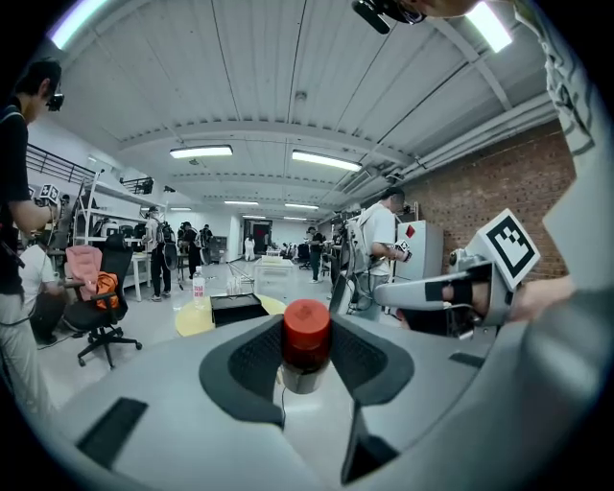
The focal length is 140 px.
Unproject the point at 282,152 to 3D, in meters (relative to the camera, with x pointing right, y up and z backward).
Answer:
(-0.477, 1.836, -2.583)

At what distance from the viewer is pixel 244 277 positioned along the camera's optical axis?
2.275 m

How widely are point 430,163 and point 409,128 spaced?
646 mm

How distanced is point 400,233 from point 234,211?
5.064m

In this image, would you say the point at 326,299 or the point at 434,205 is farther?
the point at 326,299

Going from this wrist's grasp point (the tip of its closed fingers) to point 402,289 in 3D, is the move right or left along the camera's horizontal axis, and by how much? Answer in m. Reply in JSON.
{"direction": "right", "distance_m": 0.091}

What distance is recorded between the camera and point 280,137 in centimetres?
212.4

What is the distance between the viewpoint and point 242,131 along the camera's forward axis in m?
1.697

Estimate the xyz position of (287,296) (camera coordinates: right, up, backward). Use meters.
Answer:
(-0.404, -1.101, -2.942)

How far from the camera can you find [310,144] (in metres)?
2.290

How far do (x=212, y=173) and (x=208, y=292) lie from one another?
2914mm

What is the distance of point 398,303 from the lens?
132mm

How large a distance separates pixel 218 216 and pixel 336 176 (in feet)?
13.821

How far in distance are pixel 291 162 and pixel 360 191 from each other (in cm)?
203.2

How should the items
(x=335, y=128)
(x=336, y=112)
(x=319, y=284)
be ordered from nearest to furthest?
(x=336, y=112), (x=335, y=128), (x=319, y=284)

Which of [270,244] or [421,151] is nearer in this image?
[421,151]

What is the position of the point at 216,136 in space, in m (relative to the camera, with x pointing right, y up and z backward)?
(-1.510, 1.819, -1.856)

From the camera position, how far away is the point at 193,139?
5.759ft

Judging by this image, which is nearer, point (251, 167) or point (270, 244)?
point (251, 167)

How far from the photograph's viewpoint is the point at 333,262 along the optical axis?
6.295 feet

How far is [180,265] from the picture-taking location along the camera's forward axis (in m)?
3.080

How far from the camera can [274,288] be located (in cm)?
337.5

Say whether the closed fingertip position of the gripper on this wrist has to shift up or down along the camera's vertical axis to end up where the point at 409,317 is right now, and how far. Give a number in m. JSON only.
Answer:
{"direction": "down", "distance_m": 0.034}

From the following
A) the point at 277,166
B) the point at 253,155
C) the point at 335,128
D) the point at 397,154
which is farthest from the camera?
the point at 277,166

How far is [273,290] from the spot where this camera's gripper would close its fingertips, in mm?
3396

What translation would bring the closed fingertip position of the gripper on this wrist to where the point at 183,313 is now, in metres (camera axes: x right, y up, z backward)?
(-0.632, -0.295, -0.455)

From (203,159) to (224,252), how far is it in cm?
317.0
